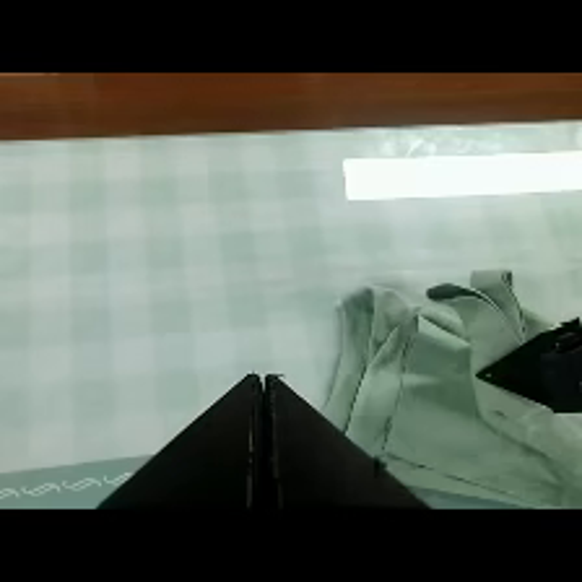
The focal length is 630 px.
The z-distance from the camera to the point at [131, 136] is 737 mm.
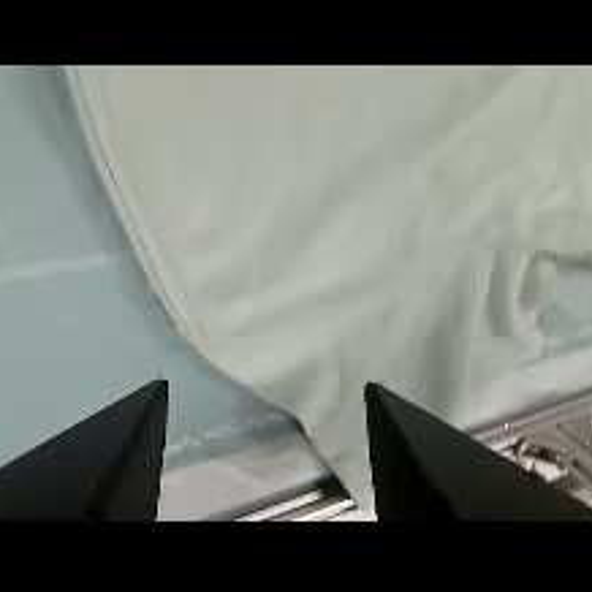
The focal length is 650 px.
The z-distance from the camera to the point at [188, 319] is 273 mm.
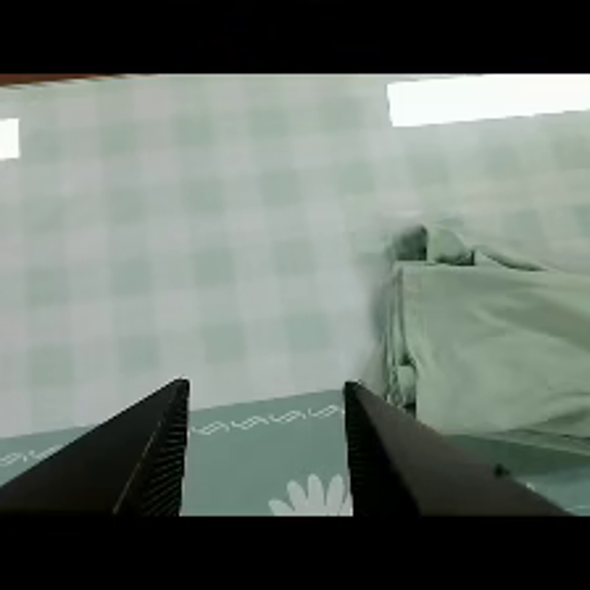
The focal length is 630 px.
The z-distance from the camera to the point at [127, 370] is 571 mm.
